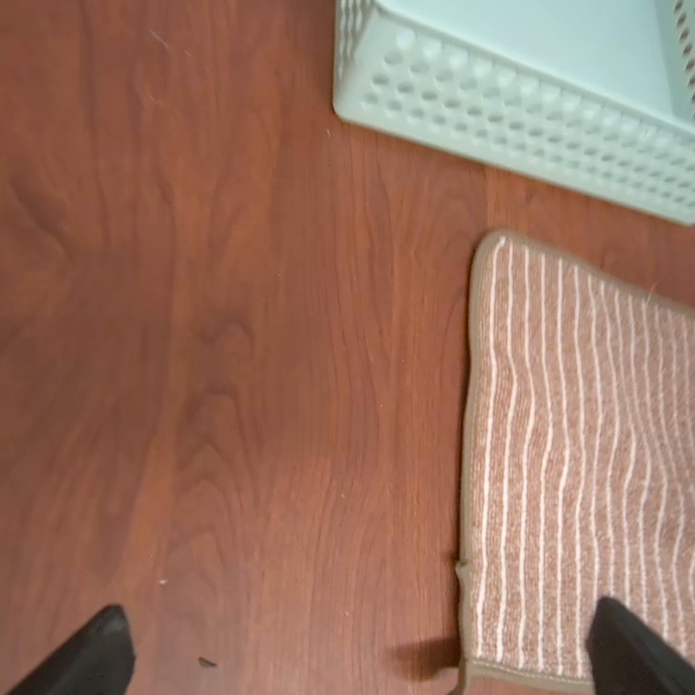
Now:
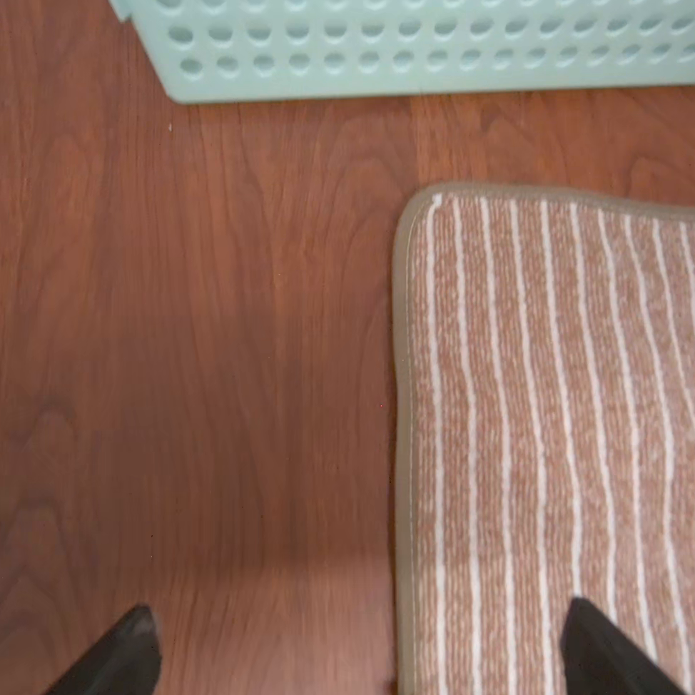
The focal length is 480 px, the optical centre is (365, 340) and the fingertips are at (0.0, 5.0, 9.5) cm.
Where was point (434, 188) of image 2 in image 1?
[500, 232]
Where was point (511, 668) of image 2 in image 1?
[521, 550]
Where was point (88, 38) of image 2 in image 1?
[272, 41]
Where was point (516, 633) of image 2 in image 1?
[525, 529]
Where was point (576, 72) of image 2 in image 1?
[588, 183]
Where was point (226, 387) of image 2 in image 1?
[358, 335]
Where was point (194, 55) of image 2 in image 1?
[377, 93]
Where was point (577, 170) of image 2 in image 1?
[577, 244]
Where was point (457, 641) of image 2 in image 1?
[493, 529]
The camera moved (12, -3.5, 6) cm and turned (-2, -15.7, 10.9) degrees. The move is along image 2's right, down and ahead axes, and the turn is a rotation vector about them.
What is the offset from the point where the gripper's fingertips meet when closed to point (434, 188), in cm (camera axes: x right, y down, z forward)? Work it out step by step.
Same point in image 1: (500, 232)
Lens distortion: small
With the camera's turn undone = (500, 232) rotated by (2, 15.7, -10.9) degrees = (630, 160)
Disparity in x = 630 - 434 = 196 px
Pixels from centre = 630 - 365 = 265 px
Depth = (focal length · move right - pixels from centre · move ahead) / disparity = (480 · 12 - 265 · 6) / 196 = (5760 - 1590) / 196 = 4170 / 196 = 21.3 cm
Right of the camera ≈ 3.1 cm
Down from the camera ≈ -6.3 cm
From the fingertips = (right, down, depth) - fingertips = (3.1, -6.3, 21.3) - (0.0, 5.0, 9.5) = (3.1, -11.3, 11.8) cm
Would the fingertips close on that exact spot? no
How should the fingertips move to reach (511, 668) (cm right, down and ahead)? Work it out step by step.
Same point in image 1: (521, 550)
Lens distortion: small
With the camera's turn undone = (521, 550) rotated by (2, 15.7, -10.9) degrees = (724, 510)
Disparity in x = 724 - 511 = 213 px
Pixels from centre = 724 - 365 = 359 px
Depth = (focal length · move right - pixels from centre · move ahead) / disparity = (480 · 12 - 359 · 6) / 213 = (5760 - 2154) / 213 = 3606 / 213 = 16.9 cm
Right of the camera ≈ 5.1 cm
Down from the camera ≈ 10.8 cm
From the fingertips = (right, down, depth) - fingertips = (5.1, 10.8, 16.9) - (0.0, 5.0, 9.5) = (5.1, 5.8, 7.4) cm
Would the fingertips close on that exact spot? no
